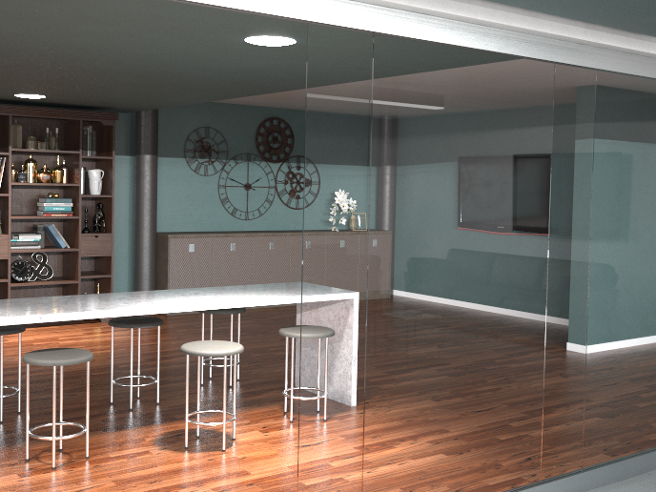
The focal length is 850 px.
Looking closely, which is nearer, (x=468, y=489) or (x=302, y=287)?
(x=302, y=287)

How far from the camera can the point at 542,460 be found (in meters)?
3.64

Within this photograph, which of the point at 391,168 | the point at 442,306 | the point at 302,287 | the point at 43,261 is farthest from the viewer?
the point at 43,261

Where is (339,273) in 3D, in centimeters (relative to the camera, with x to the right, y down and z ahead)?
(4, 9, 293)

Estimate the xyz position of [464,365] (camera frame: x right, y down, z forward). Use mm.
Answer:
(535, 467, 3320)

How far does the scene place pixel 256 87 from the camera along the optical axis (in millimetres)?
6002

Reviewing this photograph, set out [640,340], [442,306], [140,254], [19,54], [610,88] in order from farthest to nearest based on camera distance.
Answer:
1. [140,254]
2. [19,54]
3. [640,340]
4. [610,88]
5. [442,306]

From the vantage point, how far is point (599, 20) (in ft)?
11.1

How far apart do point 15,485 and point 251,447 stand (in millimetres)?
1149

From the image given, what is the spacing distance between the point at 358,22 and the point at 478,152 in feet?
2.45

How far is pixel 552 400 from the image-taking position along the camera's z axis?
3658mm

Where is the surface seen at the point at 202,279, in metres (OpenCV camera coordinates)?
(-1.29, 0.35, 8.75)

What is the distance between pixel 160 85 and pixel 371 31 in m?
3.41

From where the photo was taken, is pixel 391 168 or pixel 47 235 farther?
pixel 47 235

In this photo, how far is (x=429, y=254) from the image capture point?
3166 millimetres

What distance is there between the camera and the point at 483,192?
3318mm

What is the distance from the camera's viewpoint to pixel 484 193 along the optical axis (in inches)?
131

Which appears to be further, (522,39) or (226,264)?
(226,264)

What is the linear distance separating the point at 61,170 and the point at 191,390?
127 inches

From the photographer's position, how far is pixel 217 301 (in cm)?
459

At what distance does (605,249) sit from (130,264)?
19.3 feet

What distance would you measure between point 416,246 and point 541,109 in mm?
876

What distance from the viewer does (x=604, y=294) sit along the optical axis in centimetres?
383
